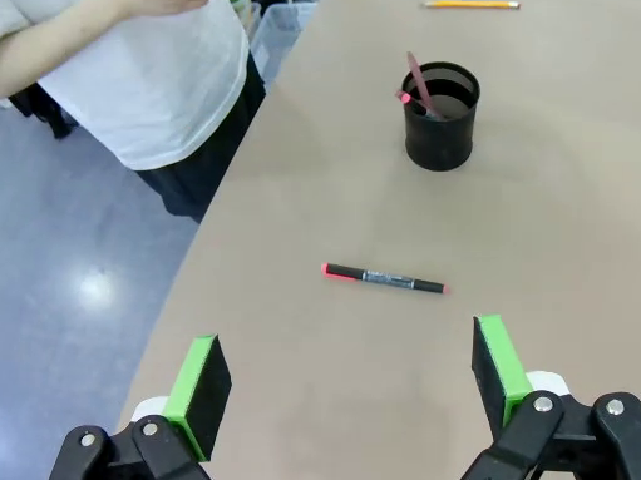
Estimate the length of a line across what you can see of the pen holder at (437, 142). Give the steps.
Real span ≈ 12.5 cm
Edge pixels: (432, 169), (447, 62)
Span in pixels = √((447 - 432)² + (169 - 62)²) = 108 px
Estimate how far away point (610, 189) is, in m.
0.48
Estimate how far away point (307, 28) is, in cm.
67.9
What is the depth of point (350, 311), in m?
0.48
